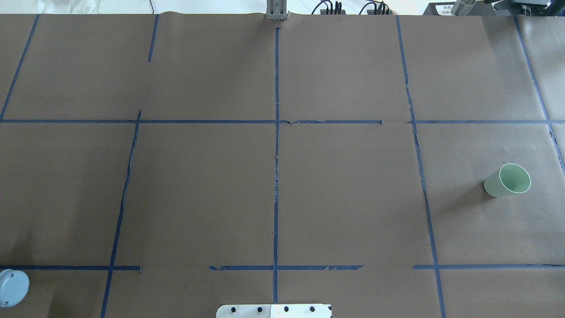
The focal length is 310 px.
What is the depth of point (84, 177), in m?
0.830
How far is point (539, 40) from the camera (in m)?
1.019
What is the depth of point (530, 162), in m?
0.859
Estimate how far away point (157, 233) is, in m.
0.787
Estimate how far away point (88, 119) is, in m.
0.896
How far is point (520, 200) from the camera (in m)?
0.822
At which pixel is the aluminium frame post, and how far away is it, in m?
(276, 9), 0.988 m
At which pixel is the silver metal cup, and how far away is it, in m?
(461, 7), 1.076 m
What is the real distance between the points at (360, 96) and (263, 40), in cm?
36.1
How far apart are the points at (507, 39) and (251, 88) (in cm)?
85.3
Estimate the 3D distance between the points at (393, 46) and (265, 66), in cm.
42.0
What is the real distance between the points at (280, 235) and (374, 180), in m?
0.294
